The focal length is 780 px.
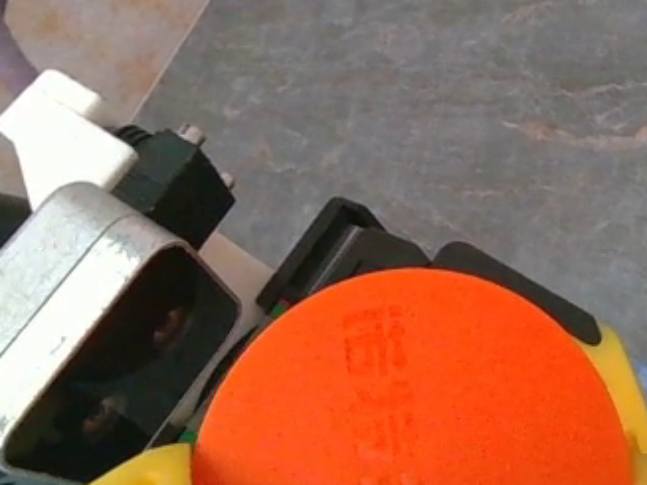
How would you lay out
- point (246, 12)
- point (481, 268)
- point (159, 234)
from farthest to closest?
1. point (246, 12)
2. point (481, 268)
3. point (159, 234)

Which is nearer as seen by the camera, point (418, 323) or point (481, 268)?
point (418, 323)

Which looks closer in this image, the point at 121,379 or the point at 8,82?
the point at 121,379

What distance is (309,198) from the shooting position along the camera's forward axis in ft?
1.98

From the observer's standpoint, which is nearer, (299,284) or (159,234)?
(159,234)

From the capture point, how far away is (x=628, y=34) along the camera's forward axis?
1.574ft

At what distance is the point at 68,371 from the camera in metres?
0.12

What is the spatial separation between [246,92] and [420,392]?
2.037ft

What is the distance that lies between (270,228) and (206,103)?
0.512 feet

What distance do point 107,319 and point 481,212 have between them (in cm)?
41.2

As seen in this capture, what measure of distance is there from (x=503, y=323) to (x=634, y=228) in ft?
1.30

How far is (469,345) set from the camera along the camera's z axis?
8.3 cm

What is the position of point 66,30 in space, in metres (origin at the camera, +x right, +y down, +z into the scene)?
(-0.242, -0.202, 0.761)

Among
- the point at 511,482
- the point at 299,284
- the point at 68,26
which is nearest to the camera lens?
the point at 511,482

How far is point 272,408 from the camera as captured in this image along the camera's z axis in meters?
0.08

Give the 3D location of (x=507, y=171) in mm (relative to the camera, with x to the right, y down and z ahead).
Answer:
(123, -48, 507)

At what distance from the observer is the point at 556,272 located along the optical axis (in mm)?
467

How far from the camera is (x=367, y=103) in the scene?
1.956ft

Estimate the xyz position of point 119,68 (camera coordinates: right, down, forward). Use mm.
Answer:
(-205, -178, 811)

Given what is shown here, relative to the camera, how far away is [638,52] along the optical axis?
0.47 meters

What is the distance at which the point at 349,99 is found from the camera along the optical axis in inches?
23.97

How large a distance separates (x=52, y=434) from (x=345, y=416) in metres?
0.06

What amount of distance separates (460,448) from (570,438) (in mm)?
12
